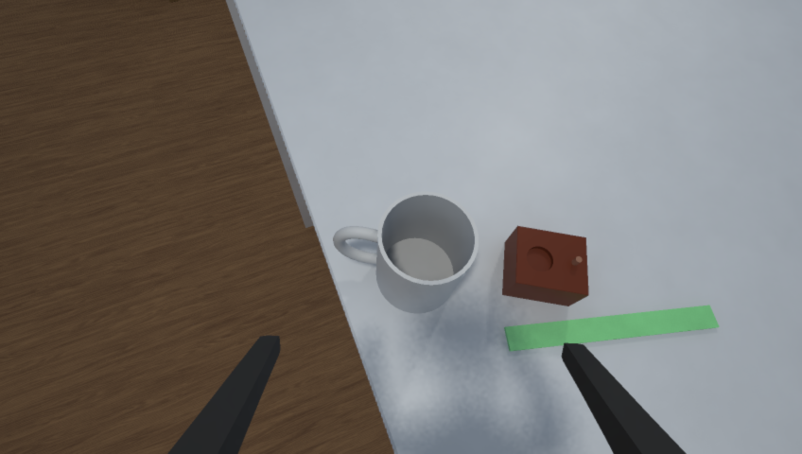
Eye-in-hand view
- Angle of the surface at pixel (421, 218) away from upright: 0 degrees
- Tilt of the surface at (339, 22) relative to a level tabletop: 0 degrees
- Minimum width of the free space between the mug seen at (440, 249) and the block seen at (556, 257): 4.4 centimetres
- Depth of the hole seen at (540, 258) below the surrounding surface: 0.5 centimetres
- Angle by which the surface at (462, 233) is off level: 90 degrees
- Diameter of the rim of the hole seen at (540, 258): 2.3 centimetres
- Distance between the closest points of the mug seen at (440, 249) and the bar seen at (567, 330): 5.4 centimetres
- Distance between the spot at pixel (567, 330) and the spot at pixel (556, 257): 6.7 centimetres
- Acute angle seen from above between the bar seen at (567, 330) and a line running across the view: 7 degrees
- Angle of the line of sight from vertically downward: 25 degrees
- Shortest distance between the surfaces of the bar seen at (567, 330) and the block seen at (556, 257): 1.3 centimetres
